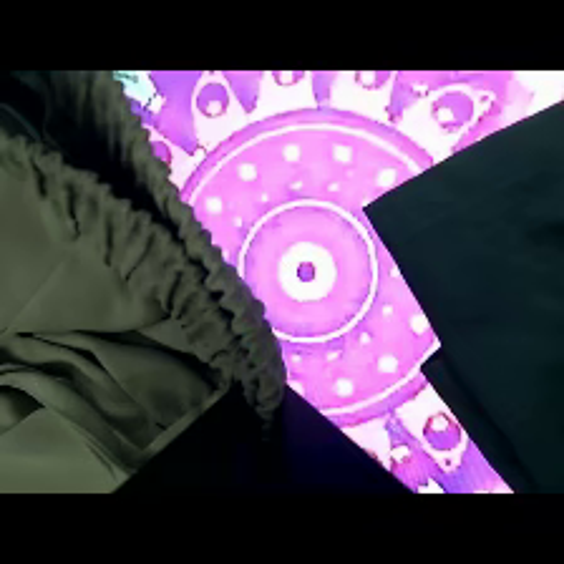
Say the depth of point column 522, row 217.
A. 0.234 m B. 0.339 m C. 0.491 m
A.
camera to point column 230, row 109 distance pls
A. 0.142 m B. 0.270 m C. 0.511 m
B.
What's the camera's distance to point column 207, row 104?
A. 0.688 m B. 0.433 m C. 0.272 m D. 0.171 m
C.
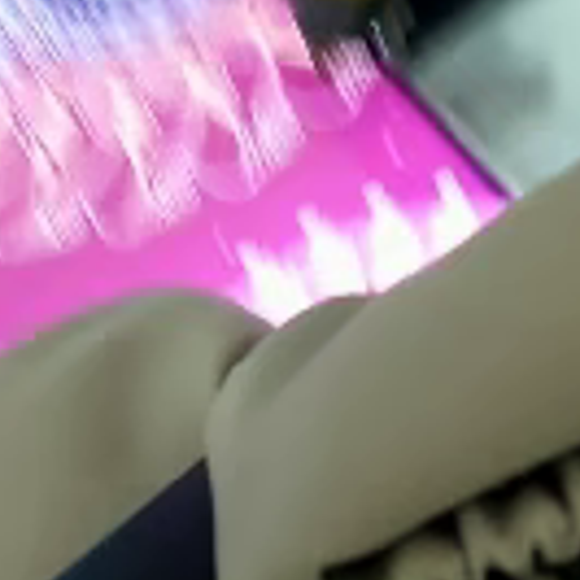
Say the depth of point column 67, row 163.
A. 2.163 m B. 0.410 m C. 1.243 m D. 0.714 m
D.
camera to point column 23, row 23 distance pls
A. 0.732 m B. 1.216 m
A.
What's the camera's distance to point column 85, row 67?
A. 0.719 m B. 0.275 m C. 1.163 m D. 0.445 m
A.
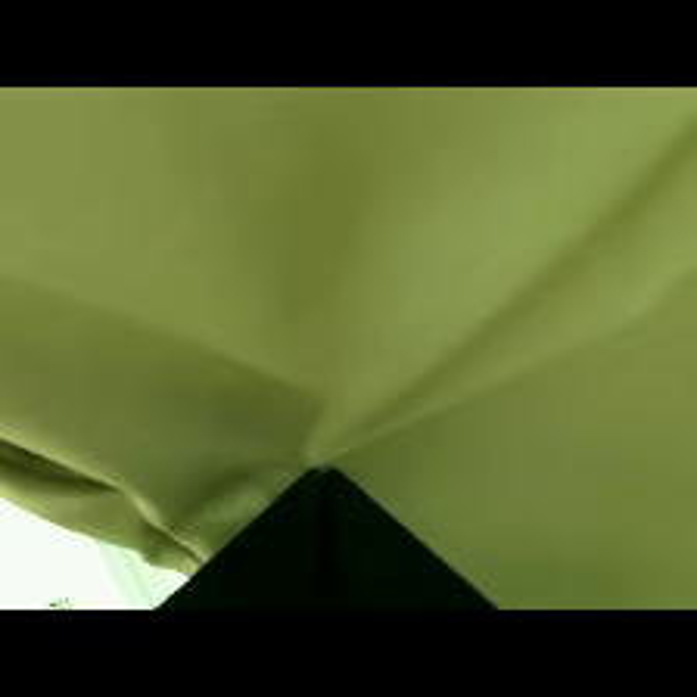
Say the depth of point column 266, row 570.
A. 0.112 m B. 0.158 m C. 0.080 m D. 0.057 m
A.
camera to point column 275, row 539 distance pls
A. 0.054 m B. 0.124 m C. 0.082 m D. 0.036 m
B.
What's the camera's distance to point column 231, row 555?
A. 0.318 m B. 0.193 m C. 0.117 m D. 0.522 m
C.
